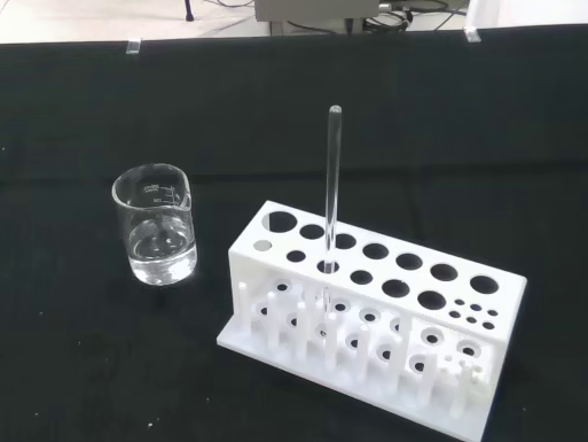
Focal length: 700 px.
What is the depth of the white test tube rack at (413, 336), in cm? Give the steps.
True span ≈ 22.7 cm
Edge pixels: (231, 279), (502, 362)
Span in pixels = √((502 - 231)² + (362 - 279)²) = 283 px
Distance = focal length · true span / span in pixels = 700 · 22.7 / 283 = 56.1 cm
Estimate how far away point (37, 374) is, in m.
0.59
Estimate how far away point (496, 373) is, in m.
0.53
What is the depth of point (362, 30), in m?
2.68
